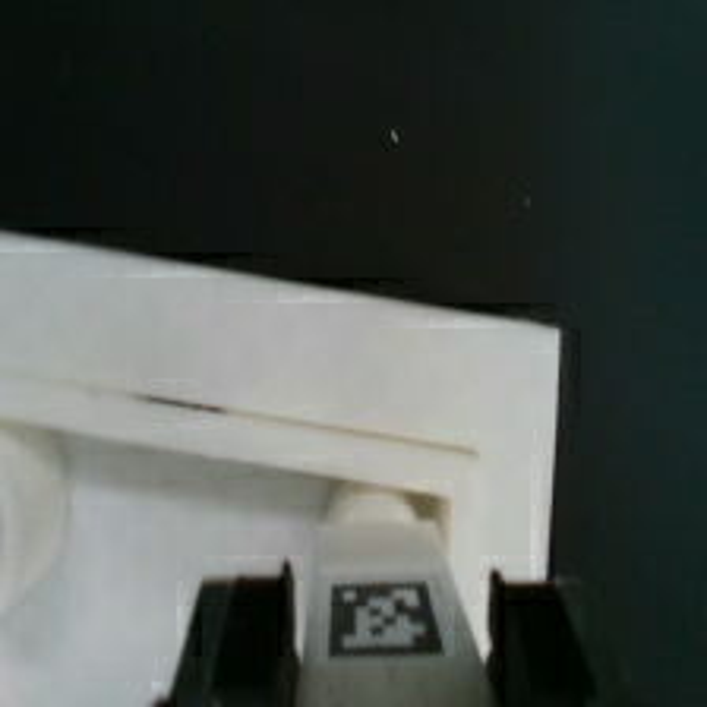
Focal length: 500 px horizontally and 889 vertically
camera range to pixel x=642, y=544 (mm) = 160
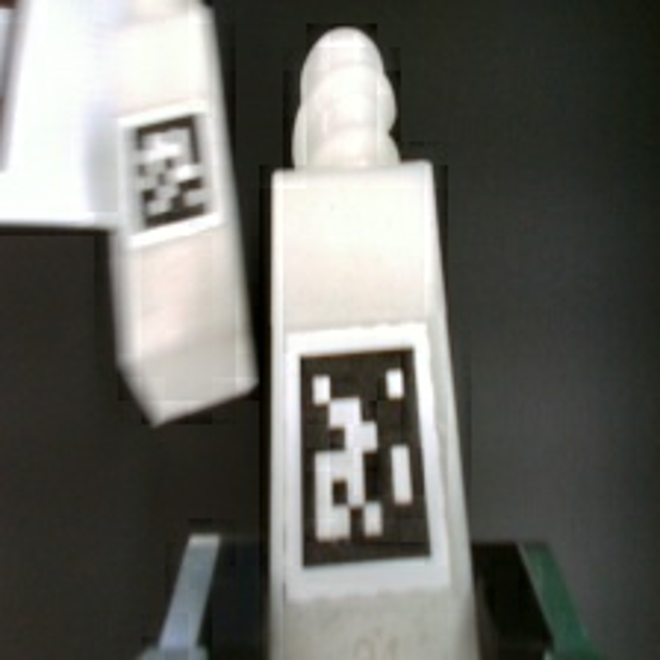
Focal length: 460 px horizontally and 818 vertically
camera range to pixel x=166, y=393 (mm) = 142
